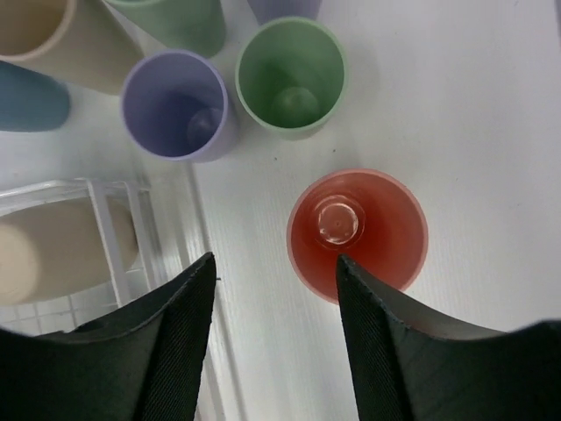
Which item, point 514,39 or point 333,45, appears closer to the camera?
point 333,45

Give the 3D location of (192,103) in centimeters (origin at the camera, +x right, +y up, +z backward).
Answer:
(-8.2, 10.2, -32.5)

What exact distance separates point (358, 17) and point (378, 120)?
10.2 centimetres

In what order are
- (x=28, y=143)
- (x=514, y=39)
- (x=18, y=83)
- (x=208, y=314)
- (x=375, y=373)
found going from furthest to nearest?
(x=28, y=143)
(x=514, y=39)
(x=18, y=83)
(x=208, y=314)
(x=375, y=373)

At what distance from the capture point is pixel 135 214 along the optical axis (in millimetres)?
301

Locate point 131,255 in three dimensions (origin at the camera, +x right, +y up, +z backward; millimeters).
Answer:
(-127, -38, -295)

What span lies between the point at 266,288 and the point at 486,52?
31.2cm

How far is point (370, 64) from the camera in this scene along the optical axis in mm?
331

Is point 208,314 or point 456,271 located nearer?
point 208,314

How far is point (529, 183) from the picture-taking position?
32.5cm

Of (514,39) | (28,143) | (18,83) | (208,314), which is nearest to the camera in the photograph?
(208,314)

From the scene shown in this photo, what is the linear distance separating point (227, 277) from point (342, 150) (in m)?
0.172

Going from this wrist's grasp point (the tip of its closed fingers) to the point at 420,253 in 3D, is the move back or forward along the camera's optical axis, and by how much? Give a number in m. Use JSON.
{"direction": "forward", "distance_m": 0.061}

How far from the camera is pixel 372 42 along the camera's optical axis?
330mm

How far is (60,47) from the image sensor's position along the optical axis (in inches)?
8.99

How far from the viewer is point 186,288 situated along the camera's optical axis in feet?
0.335

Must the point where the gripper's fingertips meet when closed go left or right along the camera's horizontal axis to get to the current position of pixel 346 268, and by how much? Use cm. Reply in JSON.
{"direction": "right", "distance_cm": 2.6}

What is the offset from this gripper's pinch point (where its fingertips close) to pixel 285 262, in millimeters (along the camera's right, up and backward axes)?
(8, -31, -197)

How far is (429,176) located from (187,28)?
25.3 cm

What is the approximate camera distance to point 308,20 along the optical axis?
0.232 metres

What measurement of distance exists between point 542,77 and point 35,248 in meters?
0.439

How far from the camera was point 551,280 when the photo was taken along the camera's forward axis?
1.077ft

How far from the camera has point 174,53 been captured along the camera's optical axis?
0.788ft

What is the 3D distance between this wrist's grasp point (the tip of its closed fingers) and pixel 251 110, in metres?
0.127

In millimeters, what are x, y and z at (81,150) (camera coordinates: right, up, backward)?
(-207, 64, -356)

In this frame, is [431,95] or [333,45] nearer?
[333,45]

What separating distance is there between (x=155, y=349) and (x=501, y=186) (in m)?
0.353
